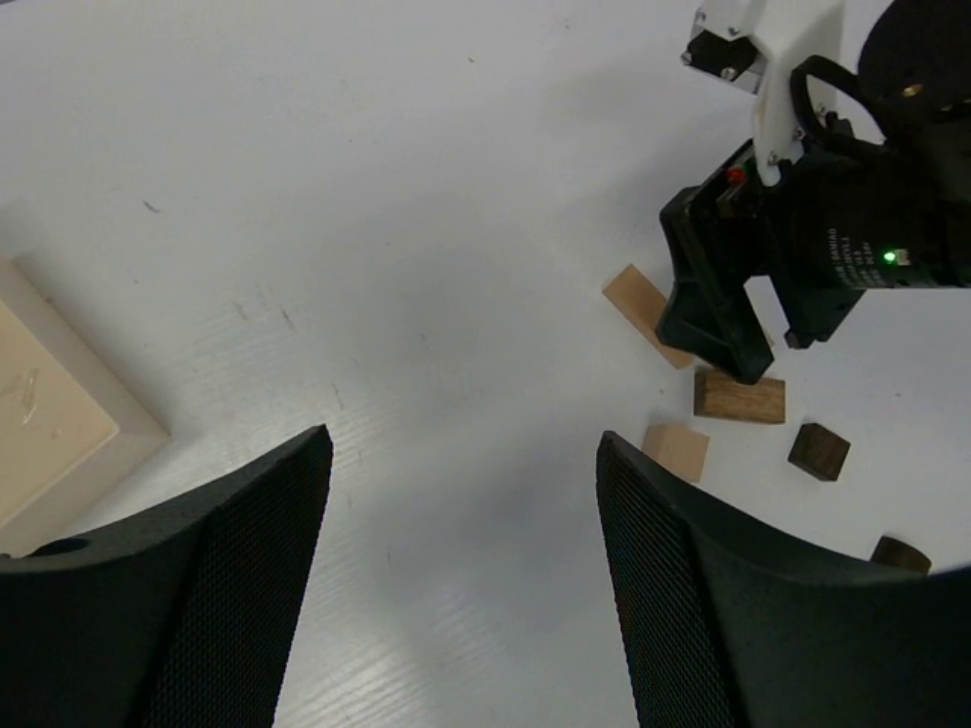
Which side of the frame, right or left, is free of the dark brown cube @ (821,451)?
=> Left.
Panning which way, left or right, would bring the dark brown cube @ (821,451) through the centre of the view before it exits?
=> Right.
